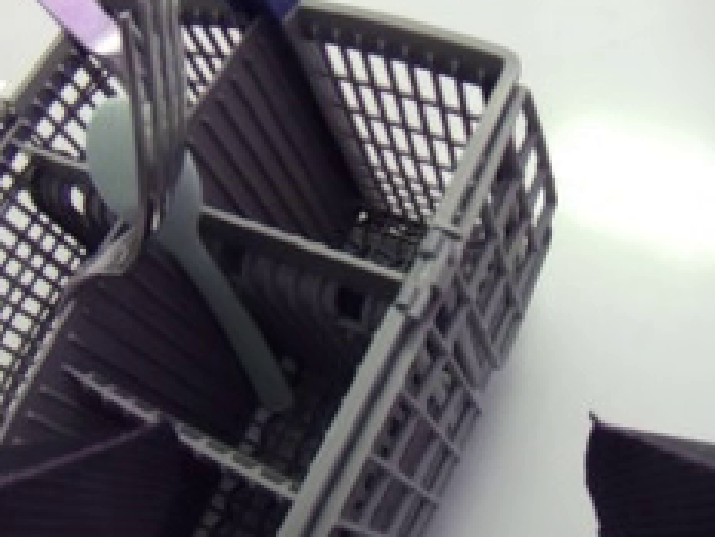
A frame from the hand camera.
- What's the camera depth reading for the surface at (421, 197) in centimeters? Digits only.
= 23.9
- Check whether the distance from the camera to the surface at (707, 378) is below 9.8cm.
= No
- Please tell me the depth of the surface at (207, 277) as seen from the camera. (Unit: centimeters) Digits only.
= 18.2
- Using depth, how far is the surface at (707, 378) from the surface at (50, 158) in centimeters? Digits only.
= 22.8
